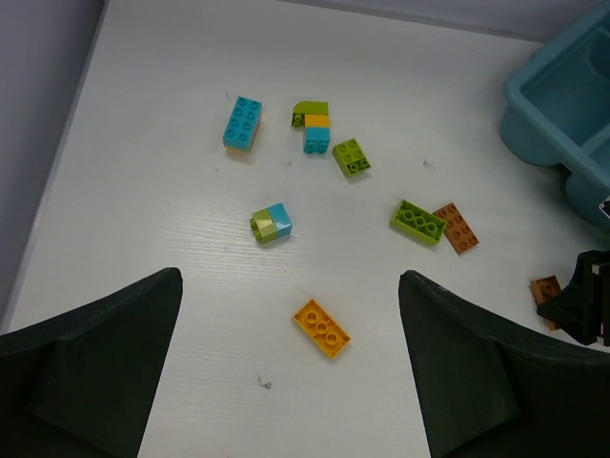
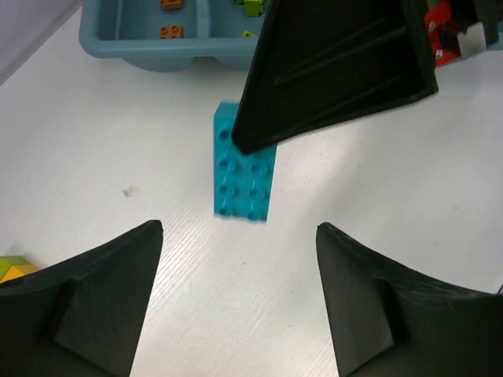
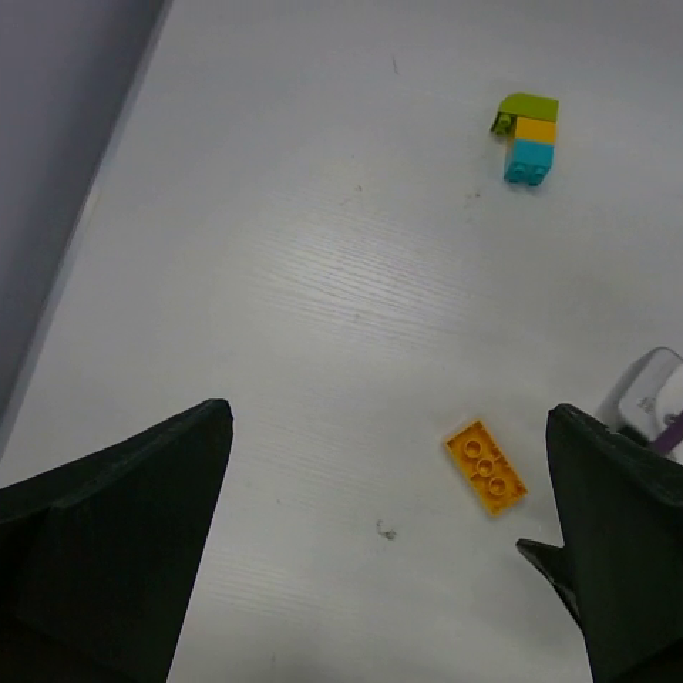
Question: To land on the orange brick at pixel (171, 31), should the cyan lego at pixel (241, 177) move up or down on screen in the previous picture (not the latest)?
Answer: Up

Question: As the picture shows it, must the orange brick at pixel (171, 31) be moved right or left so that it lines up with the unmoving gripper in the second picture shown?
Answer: Right

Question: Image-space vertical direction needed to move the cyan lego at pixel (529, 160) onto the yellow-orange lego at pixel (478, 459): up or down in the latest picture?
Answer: Down

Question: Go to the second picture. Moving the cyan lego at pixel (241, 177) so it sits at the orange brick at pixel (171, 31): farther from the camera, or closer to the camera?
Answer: Farther

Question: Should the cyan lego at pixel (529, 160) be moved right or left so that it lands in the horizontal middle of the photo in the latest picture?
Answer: Left

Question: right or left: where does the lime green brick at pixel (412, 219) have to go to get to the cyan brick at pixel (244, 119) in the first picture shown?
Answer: Left

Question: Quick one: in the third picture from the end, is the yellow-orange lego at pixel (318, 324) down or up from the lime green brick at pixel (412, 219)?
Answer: Down

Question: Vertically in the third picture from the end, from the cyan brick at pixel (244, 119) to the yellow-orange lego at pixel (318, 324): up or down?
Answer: Down

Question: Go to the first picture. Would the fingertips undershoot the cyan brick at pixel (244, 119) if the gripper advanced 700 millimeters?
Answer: No

